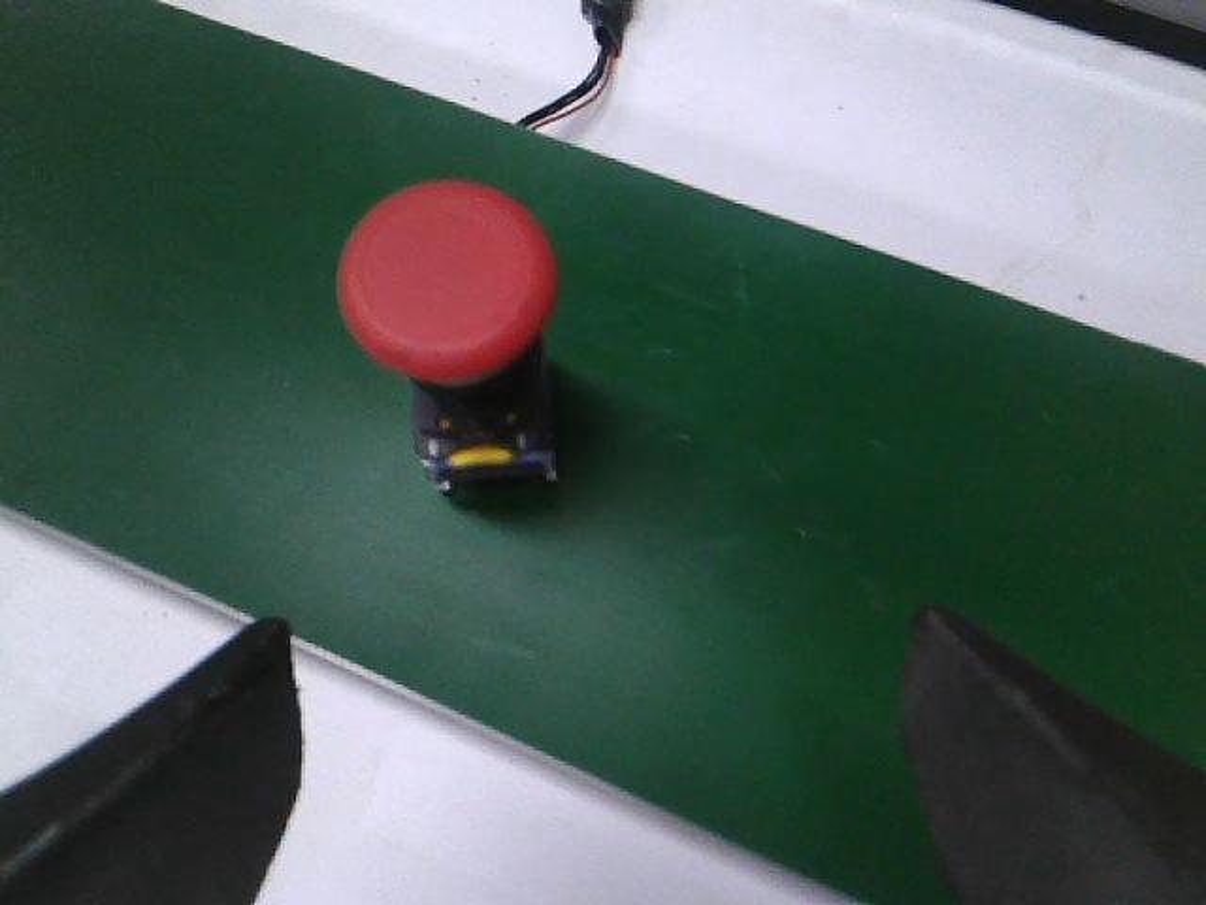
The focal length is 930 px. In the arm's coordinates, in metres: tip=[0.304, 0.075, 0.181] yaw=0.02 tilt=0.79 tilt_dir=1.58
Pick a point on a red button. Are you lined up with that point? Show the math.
Red button: at (449, 264)
Spot straight below the gripper: (621, 761)
Gap right in the image ≈ -0.027 m
Gap up in the image ≈ 0.074 m
Image right, in the arm's axes = (cos(yaw), sin(yaw)) = (cos(0.02), sin(0.02)) = (1.000, 0.020)
Image up, in the arm's axes = (-sin(yaw), cos(yaw)) = (-0.020, 1.000)
Move = gap right * image right + gap up * image up = -0.027 * (1.000, 0.020) + 0.074 * (-0.020, 1.000) = (-0.028, 0.073) m
Goal = tip + move = (0.304, 0.075) + (-0.028, 0.073) = (0.276, 0.148) m
Distance to move = sqrt((-0.028)^2 + 0.073^2) = 0.078 m
Lined up (within 0.02 m)? 0.078 >= 0.02, so no
